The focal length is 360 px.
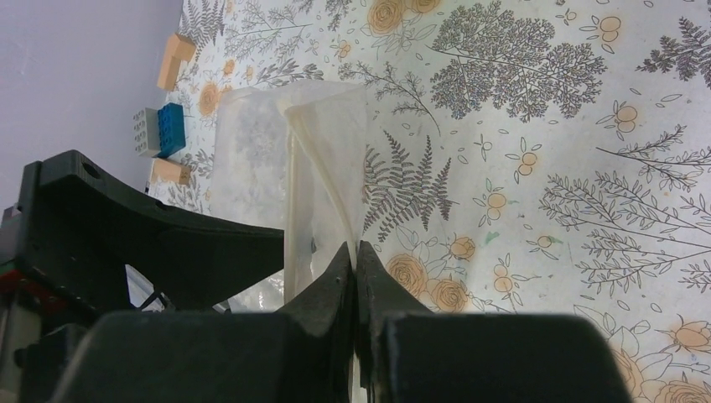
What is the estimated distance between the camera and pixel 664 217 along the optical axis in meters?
0.211

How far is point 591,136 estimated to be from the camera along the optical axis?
0.233m

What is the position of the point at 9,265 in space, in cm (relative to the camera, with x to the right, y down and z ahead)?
(-10.0, 1.7, 10.3)

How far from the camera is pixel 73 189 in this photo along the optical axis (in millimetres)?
132

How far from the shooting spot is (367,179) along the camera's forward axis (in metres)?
0.333

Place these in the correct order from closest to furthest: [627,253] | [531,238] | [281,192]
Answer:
[627,253] → [531,238] → [281,192]

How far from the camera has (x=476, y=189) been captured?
0.275 meters

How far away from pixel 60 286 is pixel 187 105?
1.520 feet

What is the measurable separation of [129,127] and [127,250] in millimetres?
553

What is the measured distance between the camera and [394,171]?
12.47 inches

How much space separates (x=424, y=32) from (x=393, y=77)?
0.044m

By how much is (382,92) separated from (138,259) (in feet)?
0.790

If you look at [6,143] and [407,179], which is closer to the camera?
[407,179]

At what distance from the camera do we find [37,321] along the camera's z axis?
110 mm

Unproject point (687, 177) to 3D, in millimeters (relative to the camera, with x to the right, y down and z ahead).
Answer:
(188, -16, 205)

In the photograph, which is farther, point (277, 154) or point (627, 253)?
point (277, 154)

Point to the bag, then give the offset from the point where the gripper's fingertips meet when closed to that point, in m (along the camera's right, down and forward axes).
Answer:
[251,126], offset (-0.126, -0.112, 0.280)

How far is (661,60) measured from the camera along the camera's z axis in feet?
0.703
